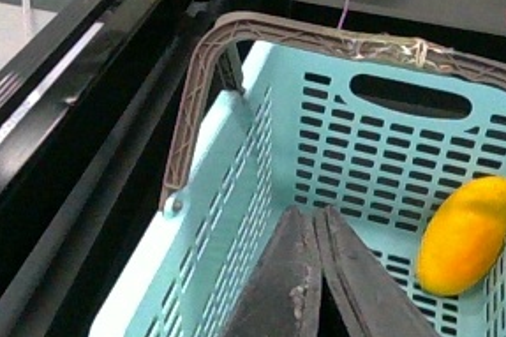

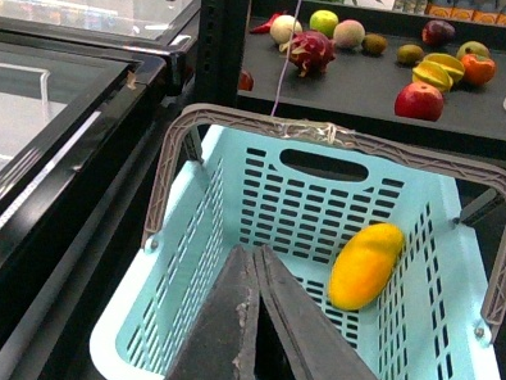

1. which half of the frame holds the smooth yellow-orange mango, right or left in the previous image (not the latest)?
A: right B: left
A
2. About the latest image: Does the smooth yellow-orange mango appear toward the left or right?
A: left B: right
B
